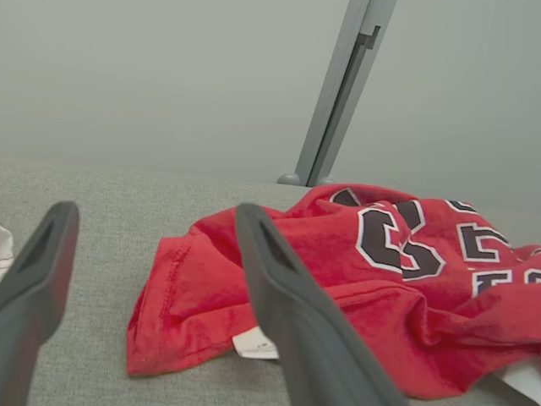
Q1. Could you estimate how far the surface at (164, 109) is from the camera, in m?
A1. 0.655 m

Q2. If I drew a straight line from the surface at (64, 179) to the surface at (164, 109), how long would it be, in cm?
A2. 33.4 cm

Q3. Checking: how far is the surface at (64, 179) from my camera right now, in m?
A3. 0.348 m

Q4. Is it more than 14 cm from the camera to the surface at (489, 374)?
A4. yes

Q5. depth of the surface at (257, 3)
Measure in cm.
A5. 60.3 cm

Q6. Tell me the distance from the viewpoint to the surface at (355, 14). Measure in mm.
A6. 645 mm

